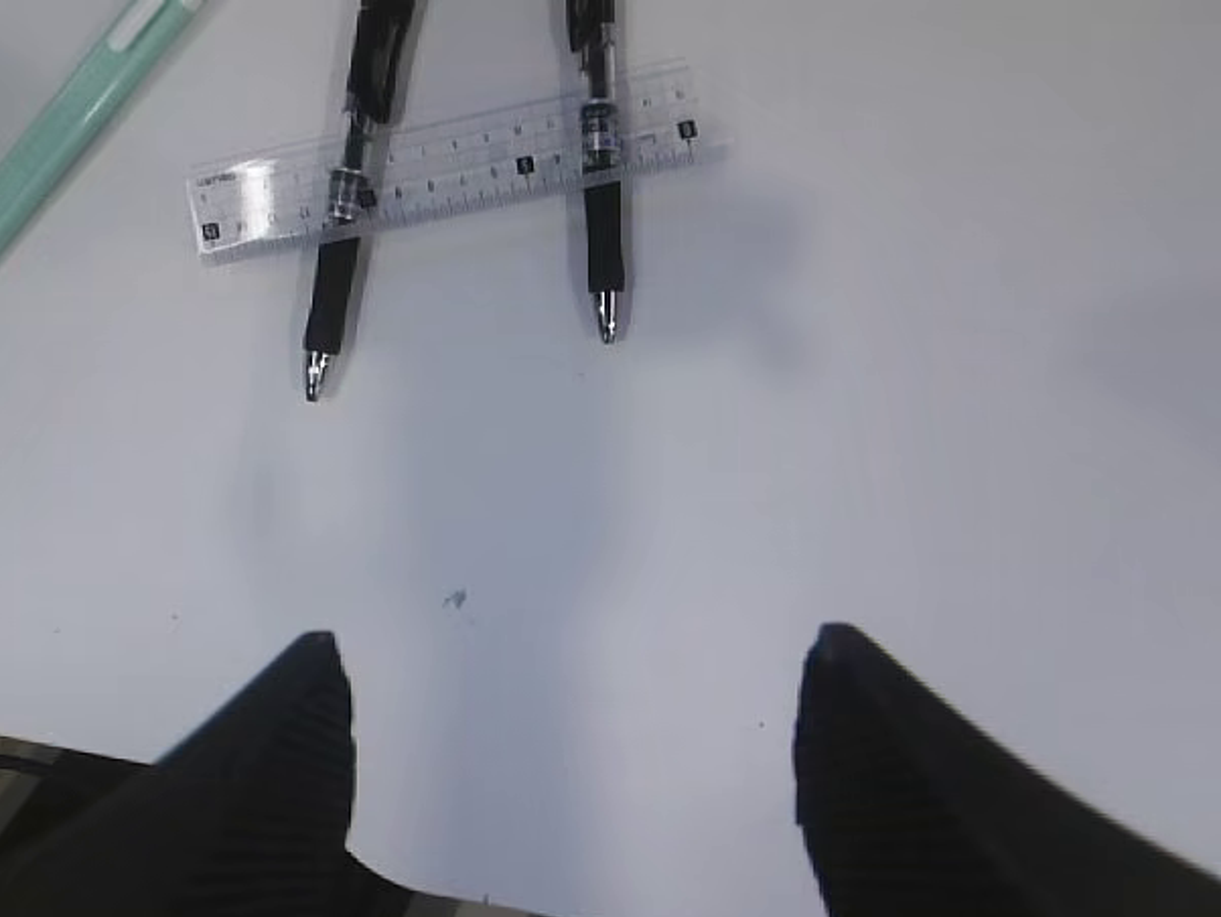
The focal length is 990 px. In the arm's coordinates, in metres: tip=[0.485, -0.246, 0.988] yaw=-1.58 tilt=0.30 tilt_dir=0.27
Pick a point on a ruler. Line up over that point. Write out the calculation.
Ruler: pixel (262, 201)
Going straight down, the gripper lands at: (606, 443)
Error right in the picture: about -0.108 m
Error up in the picture: about 0.075 m
Picture right, in the arm's axes = (cos(yaw), sin(yaw)) = (cos(-1.58), sin(-1.58)) = (-0.009, -1.000)
Picture up, in the arm's axes = (-sin(yaw), cos(yaw)) = (1.000, -0.009)
Move = error right * picture right + error up * picture up = -0.108 * (-0.009, -1.000) + 0.075 * (1.000, -0.009) = (0.076, 0.107) m
Goal = tip + move = (0.485, -0.246) + (0.076, 0.107) = (0.561, -0.139) m
Distance to move = sqrt(0.076^2 + 0.107^2) = 0.131 m
Already lined up (within 0.02 m)? 0.131 >= 0.02, so no
